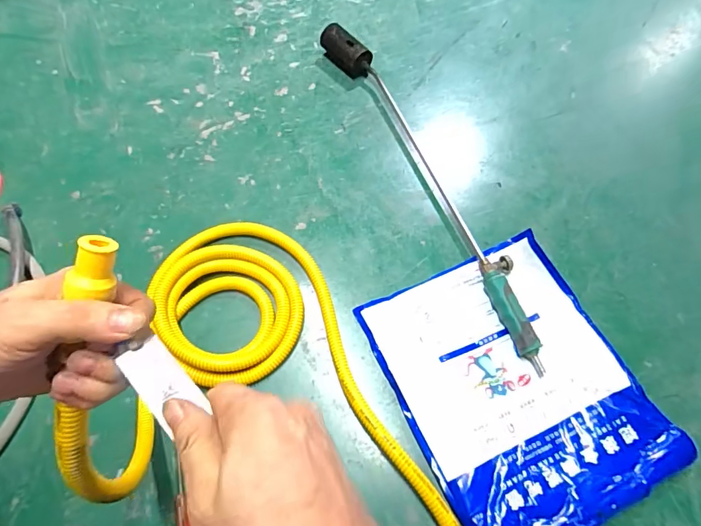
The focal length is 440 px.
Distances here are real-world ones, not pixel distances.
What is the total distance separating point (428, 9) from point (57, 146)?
75.3 centimetres

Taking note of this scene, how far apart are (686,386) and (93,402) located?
670 mm

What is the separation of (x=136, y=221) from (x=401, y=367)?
470 millimetres

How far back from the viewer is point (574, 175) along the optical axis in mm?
703

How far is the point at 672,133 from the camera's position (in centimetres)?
75.1

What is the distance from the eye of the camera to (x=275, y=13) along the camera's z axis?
89.9 cm

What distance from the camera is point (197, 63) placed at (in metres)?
0.840

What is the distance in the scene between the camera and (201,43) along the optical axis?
2.827ft

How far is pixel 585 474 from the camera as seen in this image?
504 mm

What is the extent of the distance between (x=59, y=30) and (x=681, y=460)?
127.7cm

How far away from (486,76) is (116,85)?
0.689m

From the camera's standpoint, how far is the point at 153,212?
2.283 ft

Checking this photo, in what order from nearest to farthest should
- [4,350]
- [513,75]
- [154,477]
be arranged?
[4,350]
[154,477]
[513,75]

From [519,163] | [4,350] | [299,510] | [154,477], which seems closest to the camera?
[299,510]

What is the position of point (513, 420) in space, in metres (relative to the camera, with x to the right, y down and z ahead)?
(0.204, 0.196, 0.542)

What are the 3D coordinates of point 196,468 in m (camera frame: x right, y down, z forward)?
(-0.069, 0.092, 0.194)

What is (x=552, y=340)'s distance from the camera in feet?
1.960

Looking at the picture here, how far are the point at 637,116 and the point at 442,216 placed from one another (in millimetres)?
412

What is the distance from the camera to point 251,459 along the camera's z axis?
0.183 m

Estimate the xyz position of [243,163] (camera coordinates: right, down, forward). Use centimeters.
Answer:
(-18.0, -16.8, 73.2)

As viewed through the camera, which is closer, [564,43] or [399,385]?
[399,385]

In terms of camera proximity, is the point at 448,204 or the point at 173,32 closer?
the point at 448,204

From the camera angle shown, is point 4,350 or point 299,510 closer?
point 299,510
